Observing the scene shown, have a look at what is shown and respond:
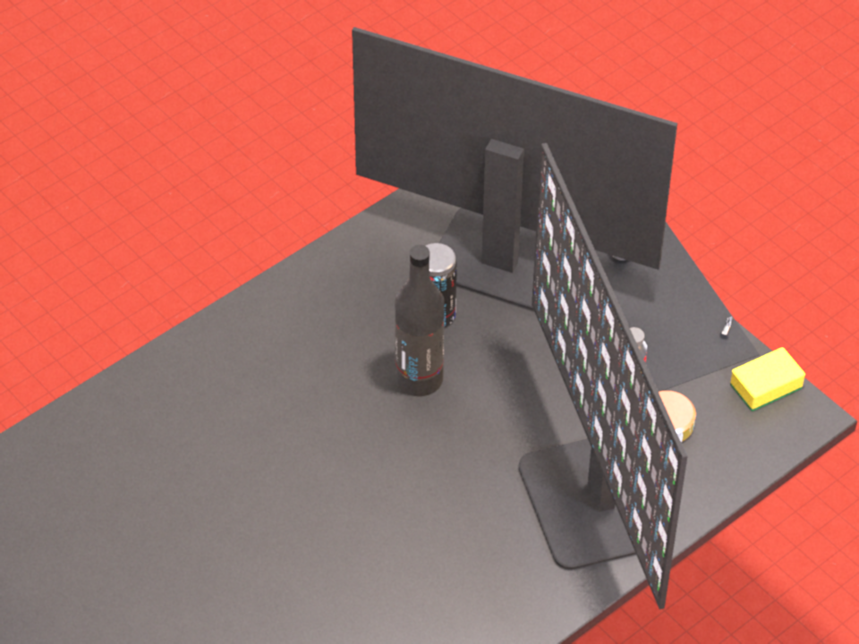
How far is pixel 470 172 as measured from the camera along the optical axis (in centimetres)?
375.2

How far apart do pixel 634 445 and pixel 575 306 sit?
0.255 metres

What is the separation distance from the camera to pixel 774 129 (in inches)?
201.07

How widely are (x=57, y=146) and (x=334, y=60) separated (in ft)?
2.125

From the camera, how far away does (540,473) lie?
141.48 inches

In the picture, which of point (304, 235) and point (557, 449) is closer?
point (557, 449)

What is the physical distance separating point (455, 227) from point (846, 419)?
724mm

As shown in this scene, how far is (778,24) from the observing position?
5.319m

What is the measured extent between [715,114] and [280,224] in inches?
39.09

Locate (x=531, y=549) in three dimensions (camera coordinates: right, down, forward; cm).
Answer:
(15.3, 34.1, 351.6)

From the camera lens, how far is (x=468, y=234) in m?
3.905

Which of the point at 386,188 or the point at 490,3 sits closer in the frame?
the point at 386,188

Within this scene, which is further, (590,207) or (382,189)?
(382,189)

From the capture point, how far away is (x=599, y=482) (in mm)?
3509

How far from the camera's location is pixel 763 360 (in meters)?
3.703

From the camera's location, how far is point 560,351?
138.70 inches

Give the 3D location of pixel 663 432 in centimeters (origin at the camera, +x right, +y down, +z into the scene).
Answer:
(30.6, 14.4, 306.9)
